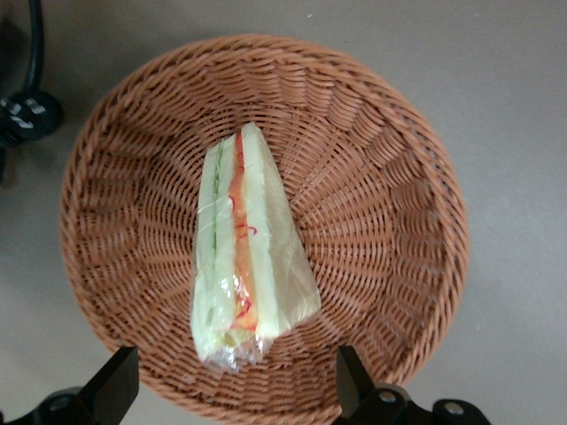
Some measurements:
**Is the point at <422, 251> less than 0.2 m out from the lens? (Y/N)**
N

**Any sandwich in view? (Y/N)**
Y

**Looking at this photo, what's the depth of the point at <340, 130>? Use a full sentence.**
The picture puts the point at <340, 130> at a depth of 0.244 m.

